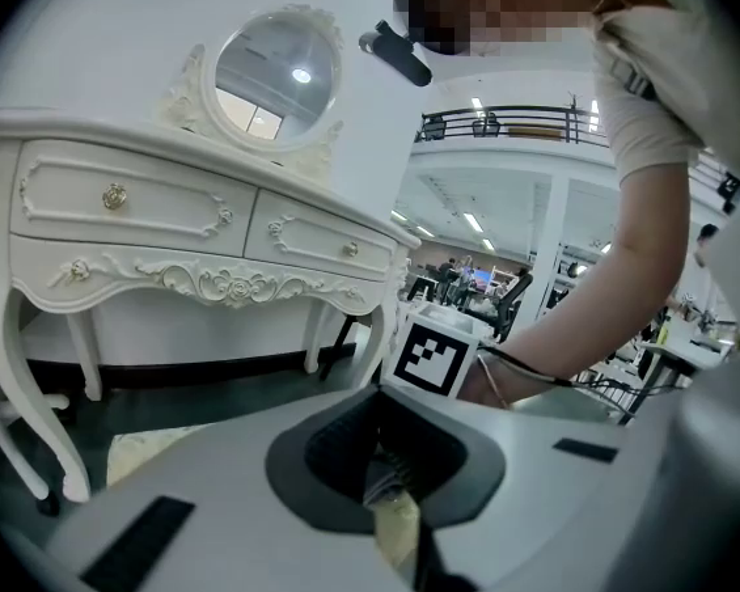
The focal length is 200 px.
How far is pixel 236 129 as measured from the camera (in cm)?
42.1

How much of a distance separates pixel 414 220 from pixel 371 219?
4.83 meters

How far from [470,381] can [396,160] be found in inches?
45.18

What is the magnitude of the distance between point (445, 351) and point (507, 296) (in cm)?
197.4

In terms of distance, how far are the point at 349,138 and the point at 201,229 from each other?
76.3 centimetres

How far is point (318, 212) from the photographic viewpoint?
0.35 m

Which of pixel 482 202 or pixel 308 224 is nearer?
pixel 308 224

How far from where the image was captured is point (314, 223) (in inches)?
13.87

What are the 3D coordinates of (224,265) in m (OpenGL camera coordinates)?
(-0.232, 0.047, -0.273)

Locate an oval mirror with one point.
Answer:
(277, 70)

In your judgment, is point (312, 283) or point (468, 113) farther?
point (468, 113)

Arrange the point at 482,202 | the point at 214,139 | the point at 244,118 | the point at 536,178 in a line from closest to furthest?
1. the point at 214,139
2. the point at 244,118
3. the point at 536,178
4. the point at 482,202

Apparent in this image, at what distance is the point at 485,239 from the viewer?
14.344ft

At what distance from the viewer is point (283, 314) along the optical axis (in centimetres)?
84.8

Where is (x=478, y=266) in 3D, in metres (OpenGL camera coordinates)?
(2.896, 0.767, -4.821)

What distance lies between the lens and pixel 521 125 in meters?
1.83

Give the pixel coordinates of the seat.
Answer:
(151, 447)

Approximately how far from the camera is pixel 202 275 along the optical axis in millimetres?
250

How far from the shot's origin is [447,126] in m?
2.69
